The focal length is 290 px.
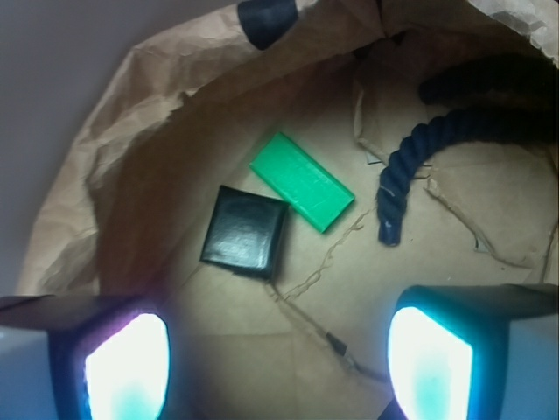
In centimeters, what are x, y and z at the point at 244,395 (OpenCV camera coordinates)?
(-1.3, 11.0, 17.0)

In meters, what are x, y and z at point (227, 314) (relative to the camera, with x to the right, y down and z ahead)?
(-0.024, 0.063, 0.179)

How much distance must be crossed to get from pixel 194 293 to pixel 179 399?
0.069 m

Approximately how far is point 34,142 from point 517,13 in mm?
173

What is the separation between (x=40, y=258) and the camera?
10.4 centimetres

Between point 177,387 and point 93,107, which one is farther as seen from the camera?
point 177,387

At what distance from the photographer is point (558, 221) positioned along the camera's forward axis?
14.1cm

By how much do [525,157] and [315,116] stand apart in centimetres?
12.4

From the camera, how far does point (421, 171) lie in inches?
6.51

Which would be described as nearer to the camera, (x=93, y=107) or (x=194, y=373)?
(x=93, y=107)

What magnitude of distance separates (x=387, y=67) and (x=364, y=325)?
0.155m

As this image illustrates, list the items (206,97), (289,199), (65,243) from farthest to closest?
(289,199), (206,97), (65,243)

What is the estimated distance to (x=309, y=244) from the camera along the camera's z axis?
6.94 inches

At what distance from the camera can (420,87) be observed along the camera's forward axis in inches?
6.49

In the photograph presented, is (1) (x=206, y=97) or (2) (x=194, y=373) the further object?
(2) (x=194, y=373)

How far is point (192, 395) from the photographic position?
0.580 ft

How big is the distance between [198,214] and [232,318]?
69 millimetres

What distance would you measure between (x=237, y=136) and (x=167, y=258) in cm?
9.0

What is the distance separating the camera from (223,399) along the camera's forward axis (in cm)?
17.2

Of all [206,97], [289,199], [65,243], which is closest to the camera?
[65,243]

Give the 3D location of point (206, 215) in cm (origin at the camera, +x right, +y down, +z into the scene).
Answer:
(-3.8, 0.1, 18.7)

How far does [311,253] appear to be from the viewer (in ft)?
0.575

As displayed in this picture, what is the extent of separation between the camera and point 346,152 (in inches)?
7.02
